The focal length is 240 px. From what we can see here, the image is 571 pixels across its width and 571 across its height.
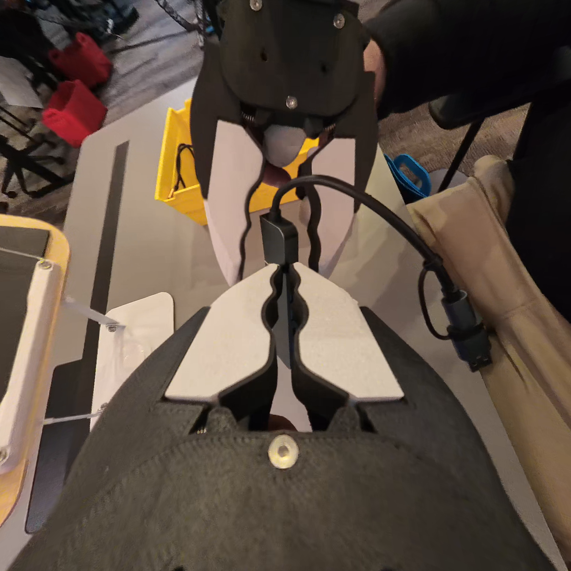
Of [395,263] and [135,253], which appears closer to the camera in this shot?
[395,263]

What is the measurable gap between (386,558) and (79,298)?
0.66m

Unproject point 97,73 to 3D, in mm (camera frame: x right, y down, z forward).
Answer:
(-1922, -2172, 2452)

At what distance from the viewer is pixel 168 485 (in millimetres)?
44

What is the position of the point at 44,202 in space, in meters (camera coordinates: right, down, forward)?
(-2.132, -0.731, 2.122)

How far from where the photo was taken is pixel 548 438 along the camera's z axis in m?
0.24

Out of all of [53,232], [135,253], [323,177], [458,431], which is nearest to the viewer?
[458,431]

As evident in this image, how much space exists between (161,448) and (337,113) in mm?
158

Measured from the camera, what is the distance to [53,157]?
216.3cm

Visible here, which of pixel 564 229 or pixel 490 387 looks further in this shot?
pixel 490 387

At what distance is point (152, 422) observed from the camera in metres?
0.06

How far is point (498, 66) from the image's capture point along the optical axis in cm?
24.3

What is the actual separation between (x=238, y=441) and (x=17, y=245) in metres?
0.40

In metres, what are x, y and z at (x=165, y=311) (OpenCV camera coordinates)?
(-0.214, 0.046, 0.425)

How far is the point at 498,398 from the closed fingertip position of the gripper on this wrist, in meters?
0.32

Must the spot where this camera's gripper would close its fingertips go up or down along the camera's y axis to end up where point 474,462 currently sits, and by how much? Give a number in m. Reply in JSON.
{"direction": "down", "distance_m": 0.048}

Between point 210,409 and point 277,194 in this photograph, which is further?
point 277,194

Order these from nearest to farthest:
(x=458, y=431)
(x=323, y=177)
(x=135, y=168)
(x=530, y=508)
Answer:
1. (x=458, y=431)
2. (x=323, y=177)
3. (x=530, y=508)
4. (x=135, y=168)

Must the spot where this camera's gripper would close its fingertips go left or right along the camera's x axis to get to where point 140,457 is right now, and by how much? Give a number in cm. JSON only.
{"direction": "left", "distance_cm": 3.1}

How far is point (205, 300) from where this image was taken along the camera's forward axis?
41.1 cm

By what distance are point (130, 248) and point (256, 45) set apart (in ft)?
1.68

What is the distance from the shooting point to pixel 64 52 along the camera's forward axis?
236.1cm

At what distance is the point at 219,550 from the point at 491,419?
0.33 metres

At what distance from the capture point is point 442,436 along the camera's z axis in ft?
0.18

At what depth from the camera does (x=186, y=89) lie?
0.65 meters

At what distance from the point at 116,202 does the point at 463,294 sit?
0.71 meters

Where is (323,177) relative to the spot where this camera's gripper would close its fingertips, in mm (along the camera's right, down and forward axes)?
(17, -41, -30)
